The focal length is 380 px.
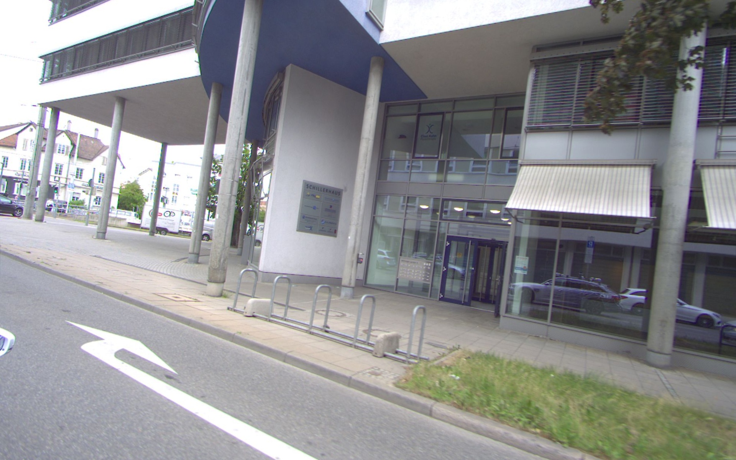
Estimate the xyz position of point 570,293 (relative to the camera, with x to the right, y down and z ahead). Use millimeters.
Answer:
(9275, 2366, 17484)

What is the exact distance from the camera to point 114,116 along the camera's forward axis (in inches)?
894

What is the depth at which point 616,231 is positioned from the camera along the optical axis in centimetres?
966

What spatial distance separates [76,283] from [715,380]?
1255 centimetres

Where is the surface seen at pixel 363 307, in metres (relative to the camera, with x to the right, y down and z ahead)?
(-0.18, 1.73, 10.21)

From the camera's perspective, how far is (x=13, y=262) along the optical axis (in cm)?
925

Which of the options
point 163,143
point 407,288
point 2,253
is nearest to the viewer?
point 2,253

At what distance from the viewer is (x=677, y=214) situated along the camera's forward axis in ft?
24.4

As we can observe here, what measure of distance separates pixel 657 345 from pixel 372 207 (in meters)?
9.83

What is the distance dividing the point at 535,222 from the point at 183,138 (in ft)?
79.0

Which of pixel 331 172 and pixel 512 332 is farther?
pixel 331 172

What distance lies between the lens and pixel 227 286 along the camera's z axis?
10846 millimetres

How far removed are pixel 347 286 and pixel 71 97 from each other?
1991 centimetres

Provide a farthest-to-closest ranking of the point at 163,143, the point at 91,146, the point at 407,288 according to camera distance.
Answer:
the point at 91,146 > the point at 163,143 > the point at 407,288

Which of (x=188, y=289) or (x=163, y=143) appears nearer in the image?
(x=188, y=289)

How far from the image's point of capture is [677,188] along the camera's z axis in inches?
294

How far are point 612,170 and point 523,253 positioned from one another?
2778 mm

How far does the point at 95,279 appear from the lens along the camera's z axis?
26.7ft

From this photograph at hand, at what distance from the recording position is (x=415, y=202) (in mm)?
15040

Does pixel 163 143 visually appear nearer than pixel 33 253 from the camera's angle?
No

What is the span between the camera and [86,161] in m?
62.9

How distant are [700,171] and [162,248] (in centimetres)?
2163

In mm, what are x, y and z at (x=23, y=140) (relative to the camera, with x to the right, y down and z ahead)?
(-55190, -15345, 60314)
